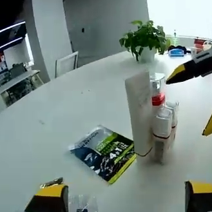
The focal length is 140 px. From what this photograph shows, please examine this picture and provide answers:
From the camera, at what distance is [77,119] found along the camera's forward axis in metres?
0.464

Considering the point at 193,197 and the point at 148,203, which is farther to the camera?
the point at 148,203

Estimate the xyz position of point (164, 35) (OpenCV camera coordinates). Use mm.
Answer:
(422, -561, 876)

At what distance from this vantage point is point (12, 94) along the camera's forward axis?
274.3 cm

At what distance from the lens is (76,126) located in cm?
42.8

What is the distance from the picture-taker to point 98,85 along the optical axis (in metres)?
0.698

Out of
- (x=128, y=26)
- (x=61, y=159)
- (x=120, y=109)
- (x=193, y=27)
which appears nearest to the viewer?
(x=61, y=159)

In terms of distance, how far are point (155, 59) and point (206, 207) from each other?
1.149 m

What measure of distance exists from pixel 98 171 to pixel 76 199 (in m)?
0.078

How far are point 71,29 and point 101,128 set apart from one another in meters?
3.584

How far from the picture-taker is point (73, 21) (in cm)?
298.4

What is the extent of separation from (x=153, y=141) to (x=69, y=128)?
0.293 m

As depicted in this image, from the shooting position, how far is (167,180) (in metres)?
0.210

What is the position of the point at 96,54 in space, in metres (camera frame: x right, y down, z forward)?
(-0.264, -1.261, 3.173)

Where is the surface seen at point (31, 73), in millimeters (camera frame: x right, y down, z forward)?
(-1389, -617, 2197)

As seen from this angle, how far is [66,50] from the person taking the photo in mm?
2796

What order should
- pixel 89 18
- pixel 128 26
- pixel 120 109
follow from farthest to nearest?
pixel 89 18 > pixel 128 26 > pixel 120 109

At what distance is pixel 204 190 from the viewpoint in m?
0.065

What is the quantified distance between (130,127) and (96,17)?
3060 millimetres

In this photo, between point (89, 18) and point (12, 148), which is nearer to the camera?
point (12, 148)

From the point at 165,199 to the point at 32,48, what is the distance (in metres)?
3.241

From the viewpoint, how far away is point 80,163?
0.299m

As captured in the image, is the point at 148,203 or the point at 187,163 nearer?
the point at 148,203
